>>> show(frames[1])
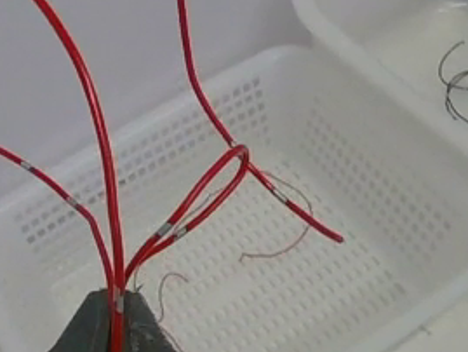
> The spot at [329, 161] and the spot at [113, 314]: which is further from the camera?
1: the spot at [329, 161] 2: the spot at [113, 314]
1: the spot at [329, 161]
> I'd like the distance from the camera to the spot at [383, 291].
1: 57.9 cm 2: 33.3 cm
1: 57.9 cm
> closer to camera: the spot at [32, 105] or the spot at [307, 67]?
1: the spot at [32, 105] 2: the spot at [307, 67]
1: the spot at [32, 105]
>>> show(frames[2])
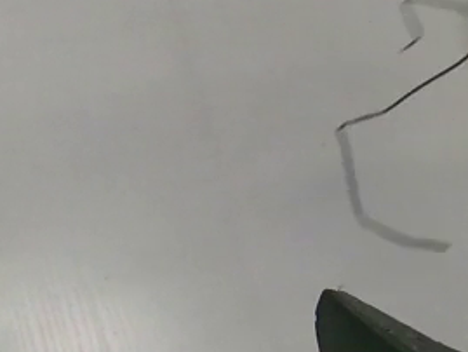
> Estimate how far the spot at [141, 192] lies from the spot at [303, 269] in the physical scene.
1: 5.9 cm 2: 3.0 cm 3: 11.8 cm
3: 11.8 cm
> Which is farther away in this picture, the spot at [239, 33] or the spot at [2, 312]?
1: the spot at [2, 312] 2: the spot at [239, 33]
2: the spot at [239, 33]
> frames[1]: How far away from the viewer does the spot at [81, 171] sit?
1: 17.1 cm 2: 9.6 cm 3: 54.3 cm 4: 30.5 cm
3: 54.3 cm
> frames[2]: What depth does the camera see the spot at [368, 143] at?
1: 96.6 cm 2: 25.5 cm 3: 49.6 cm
3: 49.6 cm
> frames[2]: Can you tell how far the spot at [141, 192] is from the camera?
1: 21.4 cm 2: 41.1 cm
2: 41.1 cm
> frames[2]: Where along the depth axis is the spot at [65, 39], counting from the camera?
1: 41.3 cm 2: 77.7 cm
1: 41.3 cm
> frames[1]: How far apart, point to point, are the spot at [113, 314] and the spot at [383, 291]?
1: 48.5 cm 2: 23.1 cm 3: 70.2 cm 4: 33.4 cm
1: 48.5 cm
